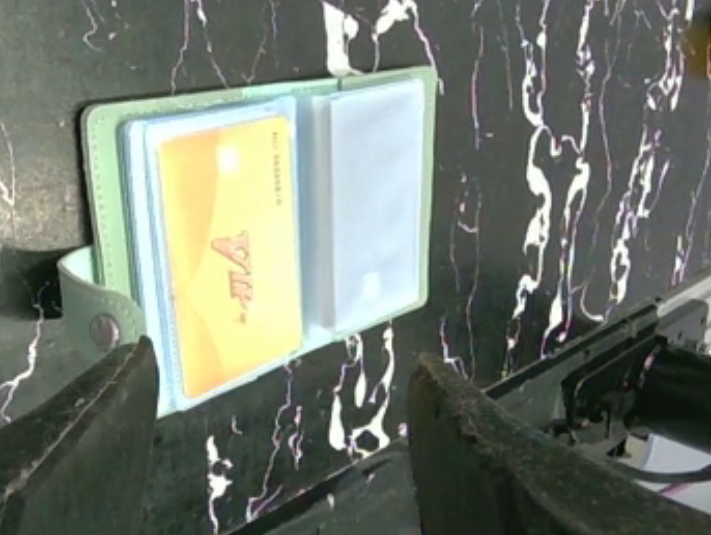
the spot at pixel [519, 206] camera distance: 41.6 centimetres.
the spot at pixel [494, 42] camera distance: 36.9 centimetres.
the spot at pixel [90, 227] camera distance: 23.7 centimetres.
